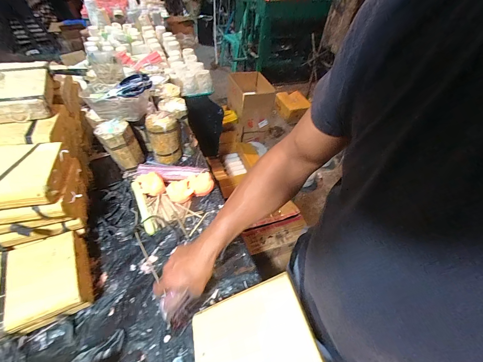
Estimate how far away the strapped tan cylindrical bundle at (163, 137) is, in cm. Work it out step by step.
Opposite edges: (159, 111), (170, 164)
Real span ≈ 18.1 cm
Apparent span = √((170 - 159)² + (164 - 111)²) = 54 px
Focal length ≈ 230 px
Depth = focal length · real span / apparent span = 230 · 18.1 / 54 = 77.1 cm
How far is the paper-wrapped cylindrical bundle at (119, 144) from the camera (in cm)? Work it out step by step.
Opposite edges: (103, 122), (135, 168)
Real span ≈ 17.7 cm
Apparent span = √((135 - 103)² + (168 - 122)²) = 56 px
Depth = focal length · real span / apparent span = 230 · 17.7 / 56 = 72.7 cm
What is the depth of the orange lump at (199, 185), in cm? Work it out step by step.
Opposite edges: (189, 187), (213, 179)
Real span ≈ 7.7 cm
Apparent span = √((213 - 189)² + (187 - 179)²) = 25 px
Depth = focal length · real span / apparent span = 230 · 7.7 / 25 = 70.8 cm
